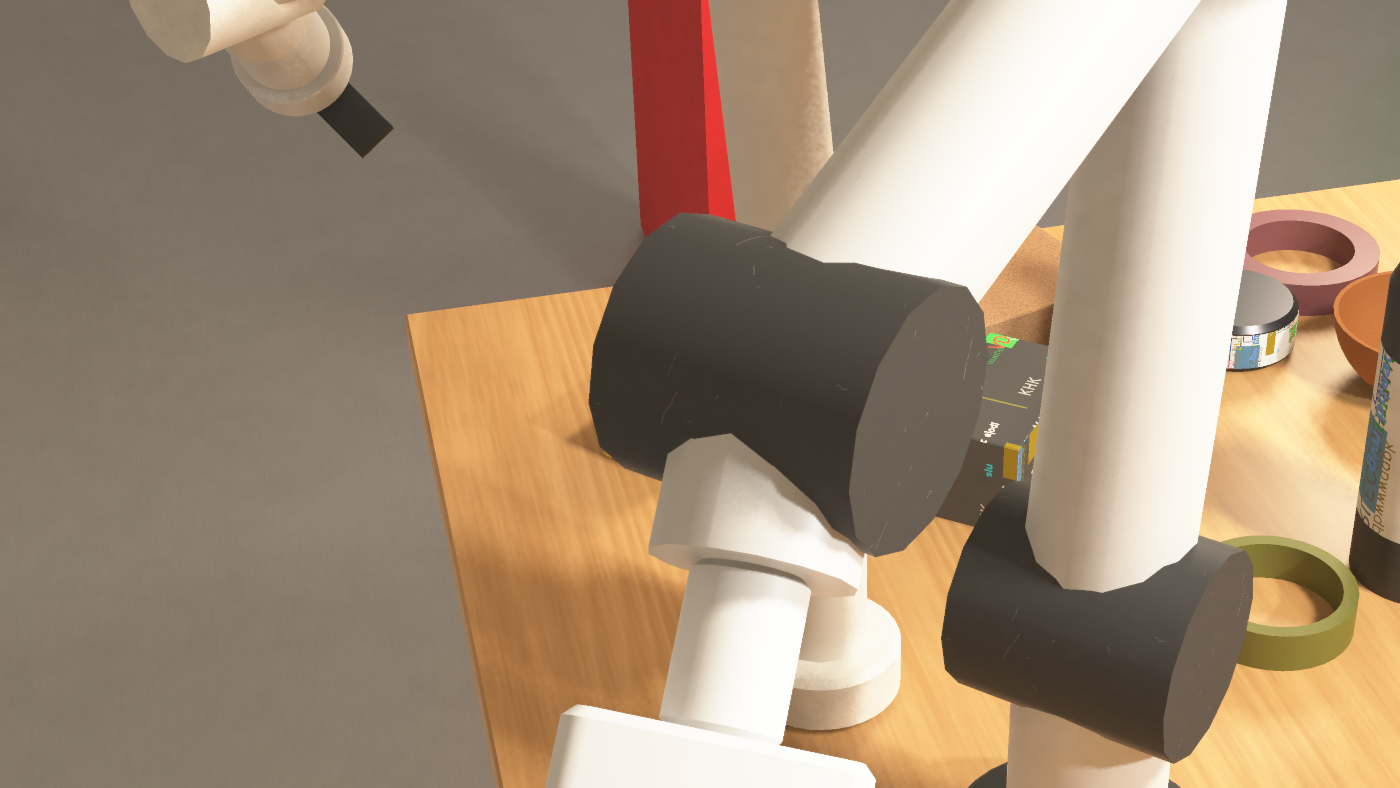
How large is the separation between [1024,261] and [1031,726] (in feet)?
1.783

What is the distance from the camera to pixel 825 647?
119.6 cm

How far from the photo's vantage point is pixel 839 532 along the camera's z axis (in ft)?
2.516

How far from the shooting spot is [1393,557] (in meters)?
1.269

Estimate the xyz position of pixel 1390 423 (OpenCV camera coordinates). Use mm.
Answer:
(376, 16, 1234)

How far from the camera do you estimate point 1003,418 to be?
4.399 ft

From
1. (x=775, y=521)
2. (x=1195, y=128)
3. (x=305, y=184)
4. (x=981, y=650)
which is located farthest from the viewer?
(x=305, y=184)

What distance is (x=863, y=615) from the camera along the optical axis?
1203 millimetres

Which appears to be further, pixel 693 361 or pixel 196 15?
pixel 196 15

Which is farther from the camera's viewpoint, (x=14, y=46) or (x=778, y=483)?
(x=14, y=46)

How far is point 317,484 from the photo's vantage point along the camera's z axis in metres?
2.590

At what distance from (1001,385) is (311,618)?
119.4 centimetres

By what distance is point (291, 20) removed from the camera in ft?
3.549

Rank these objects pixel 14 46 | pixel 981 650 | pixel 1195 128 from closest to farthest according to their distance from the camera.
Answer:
pixel 1195 128 → pixel 981 650 → pixel 14 46

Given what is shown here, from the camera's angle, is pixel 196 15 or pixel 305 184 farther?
pixel 305 184

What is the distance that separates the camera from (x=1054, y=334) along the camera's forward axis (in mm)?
952

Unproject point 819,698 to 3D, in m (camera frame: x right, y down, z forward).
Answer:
(0.063, 0.160, 1.191)

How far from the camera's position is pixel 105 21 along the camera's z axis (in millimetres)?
3753

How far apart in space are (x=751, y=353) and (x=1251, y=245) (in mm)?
936

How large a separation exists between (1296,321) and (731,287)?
0.815 meters

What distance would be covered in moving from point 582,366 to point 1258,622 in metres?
0.491

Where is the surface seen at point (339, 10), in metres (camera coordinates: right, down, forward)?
(-0.597, -0.636, 3.756)

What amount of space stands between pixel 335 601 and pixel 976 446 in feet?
4.017
